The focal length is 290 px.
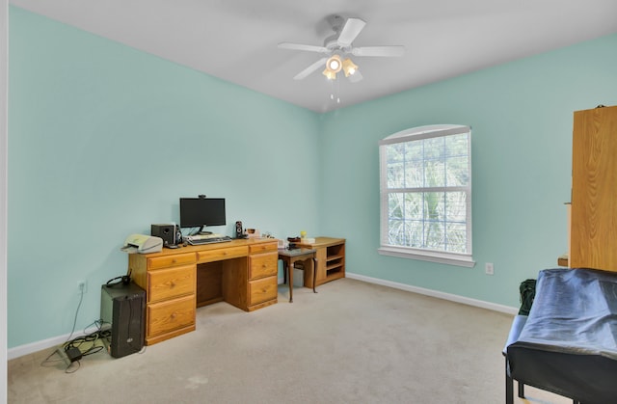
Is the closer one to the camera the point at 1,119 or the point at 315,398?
the point at 1,119

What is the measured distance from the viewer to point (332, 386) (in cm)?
191

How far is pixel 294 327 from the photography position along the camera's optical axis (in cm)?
280

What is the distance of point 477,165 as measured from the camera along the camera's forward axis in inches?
133

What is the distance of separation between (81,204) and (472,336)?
3.71m

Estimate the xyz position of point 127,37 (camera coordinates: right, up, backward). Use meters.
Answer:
(-1.67, 1.52, -2.66)

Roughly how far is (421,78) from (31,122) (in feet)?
12.9

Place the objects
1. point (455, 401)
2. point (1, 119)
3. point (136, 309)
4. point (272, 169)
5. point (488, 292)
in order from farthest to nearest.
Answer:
point (272, 169)
point (488, 292)
point (136, 309)
point (455, 401)
point (1, 119)

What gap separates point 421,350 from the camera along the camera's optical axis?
2369mm

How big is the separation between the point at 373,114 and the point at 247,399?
382 centimetres

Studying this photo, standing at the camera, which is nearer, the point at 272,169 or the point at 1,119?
the point at 1,119

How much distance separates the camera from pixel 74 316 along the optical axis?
2.51 m

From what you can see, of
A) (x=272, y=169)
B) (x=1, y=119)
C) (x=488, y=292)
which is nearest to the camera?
(x=1, y=119)

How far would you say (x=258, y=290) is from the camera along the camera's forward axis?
129 inches

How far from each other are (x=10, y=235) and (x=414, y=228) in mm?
4150

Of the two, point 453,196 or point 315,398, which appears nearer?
point 315,398

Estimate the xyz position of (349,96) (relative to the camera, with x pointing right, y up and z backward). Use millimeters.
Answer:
(597, 1530, -4191)

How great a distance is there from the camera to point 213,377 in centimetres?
200

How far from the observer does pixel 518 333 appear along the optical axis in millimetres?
1443

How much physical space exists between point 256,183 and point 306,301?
1695 mm

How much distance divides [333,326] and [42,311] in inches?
98.0

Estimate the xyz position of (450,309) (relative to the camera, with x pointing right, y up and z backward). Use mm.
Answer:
(1603, -1217, -3244)

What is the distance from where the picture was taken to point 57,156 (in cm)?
243
